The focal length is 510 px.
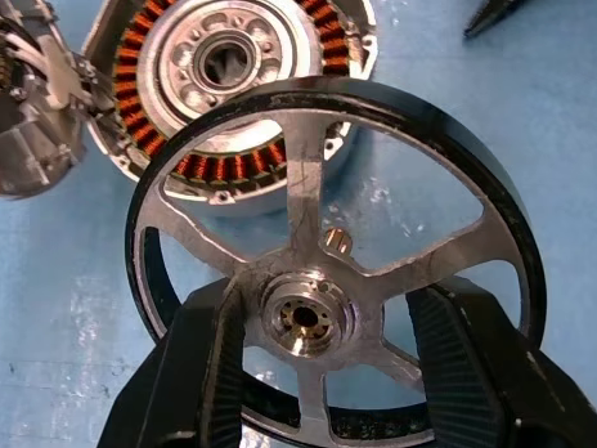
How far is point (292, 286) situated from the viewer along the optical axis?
3.82 inches

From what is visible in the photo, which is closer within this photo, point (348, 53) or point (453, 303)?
point (453, 303)

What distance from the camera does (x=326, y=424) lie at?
11.5 centimetres

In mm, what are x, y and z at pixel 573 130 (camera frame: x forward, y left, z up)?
(180, -96, 33)

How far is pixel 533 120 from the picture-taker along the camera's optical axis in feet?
0.595

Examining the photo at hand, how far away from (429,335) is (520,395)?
2.6cm

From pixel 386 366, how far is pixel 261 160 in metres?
0.077

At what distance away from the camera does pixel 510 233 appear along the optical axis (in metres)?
0.087

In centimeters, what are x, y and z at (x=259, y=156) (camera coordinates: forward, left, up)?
(15.6, 1.2, 2.0)

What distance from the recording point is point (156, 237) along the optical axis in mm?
122

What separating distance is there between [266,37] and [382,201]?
0.068 meters

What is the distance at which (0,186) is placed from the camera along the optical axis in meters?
0.114

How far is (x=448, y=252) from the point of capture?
3.59 inches

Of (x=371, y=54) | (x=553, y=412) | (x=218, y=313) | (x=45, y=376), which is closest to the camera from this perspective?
(x=553, y=412)

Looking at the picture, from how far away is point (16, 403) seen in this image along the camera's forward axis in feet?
0.576

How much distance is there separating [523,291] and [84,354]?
0.148 meters

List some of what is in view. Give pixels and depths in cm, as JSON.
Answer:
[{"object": "spoked rotor", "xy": [335, 261], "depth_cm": 9.5}]

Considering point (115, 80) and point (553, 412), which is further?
point (115, 80)
